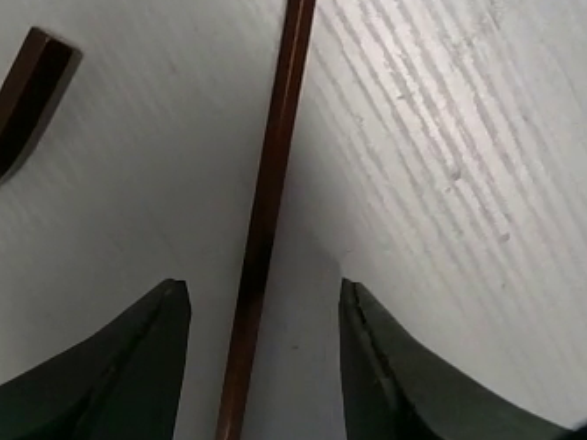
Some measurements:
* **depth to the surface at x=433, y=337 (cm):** 16
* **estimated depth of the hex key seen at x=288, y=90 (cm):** 15
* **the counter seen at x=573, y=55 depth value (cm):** 15
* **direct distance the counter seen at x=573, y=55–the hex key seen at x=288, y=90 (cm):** 6
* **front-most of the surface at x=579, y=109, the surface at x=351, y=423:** surface at x=351, y=423
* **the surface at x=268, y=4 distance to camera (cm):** 14
